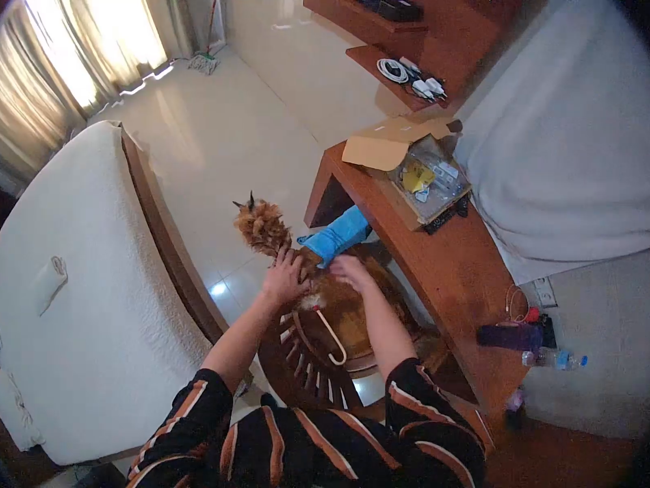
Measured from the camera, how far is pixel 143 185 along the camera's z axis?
3.766ft

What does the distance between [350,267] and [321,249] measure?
0.108 m

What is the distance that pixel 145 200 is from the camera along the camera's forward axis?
1073 mm

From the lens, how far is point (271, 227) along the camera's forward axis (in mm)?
590

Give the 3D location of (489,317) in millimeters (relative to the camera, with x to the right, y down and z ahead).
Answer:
(567, 249, 691)

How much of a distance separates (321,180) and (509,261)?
2.461 ft

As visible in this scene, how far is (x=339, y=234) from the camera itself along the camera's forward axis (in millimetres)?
701

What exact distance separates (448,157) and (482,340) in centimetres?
61.2

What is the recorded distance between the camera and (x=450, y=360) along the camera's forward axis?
660 mm

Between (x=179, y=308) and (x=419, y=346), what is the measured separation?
0.915m

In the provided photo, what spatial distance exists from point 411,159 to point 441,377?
0.702 meters

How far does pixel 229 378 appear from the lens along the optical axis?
0.350 meters

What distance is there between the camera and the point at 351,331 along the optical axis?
39.91 inches

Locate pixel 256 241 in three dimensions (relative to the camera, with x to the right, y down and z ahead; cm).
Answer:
(-16.5, -0.7, 58.9)

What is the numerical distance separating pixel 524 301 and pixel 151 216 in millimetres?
1730

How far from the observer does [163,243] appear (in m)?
1.022

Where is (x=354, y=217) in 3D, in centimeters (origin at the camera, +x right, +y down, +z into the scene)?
(8.7, -7.7, 72.8)

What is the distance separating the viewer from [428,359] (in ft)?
2.194
